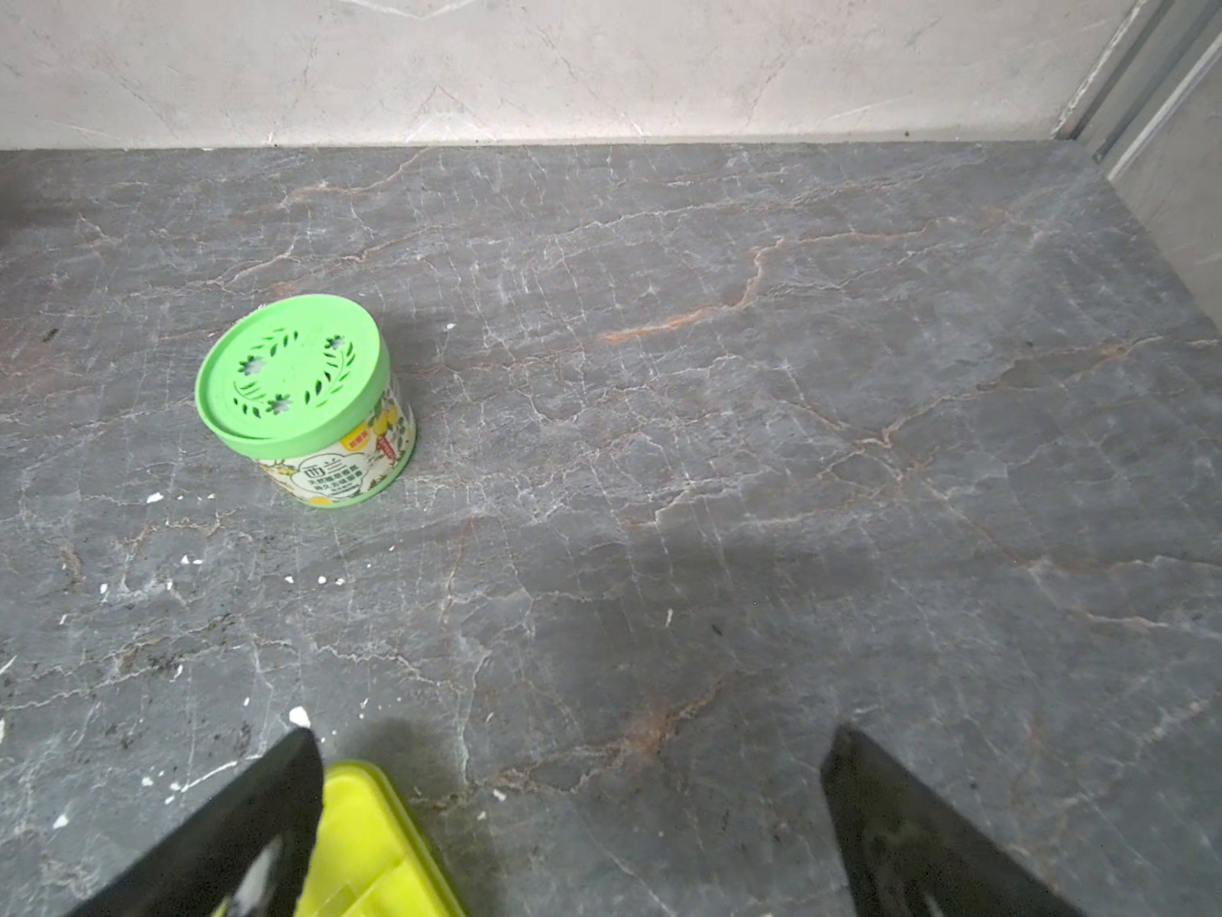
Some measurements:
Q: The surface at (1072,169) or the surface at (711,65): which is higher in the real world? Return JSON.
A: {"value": "surface at (711,65)"}
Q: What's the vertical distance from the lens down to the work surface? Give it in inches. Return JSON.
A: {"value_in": 7.7}
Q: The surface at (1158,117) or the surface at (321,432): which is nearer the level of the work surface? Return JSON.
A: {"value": "surface at (1158,117)"}
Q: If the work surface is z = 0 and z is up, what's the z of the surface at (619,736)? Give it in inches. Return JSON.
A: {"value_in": 0.0}
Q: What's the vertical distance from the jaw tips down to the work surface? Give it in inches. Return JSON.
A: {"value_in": 3.4}
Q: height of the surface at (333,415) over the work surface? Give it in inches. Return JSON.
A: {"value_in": 2.0}
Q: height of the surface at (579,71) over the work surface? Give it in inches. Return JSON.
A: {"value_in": 1.1}
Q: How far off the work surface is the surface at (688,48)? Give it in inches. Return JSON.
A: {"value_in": 1.6}
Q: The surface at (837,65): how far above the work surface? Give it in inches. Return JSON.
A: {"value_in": 1.2}
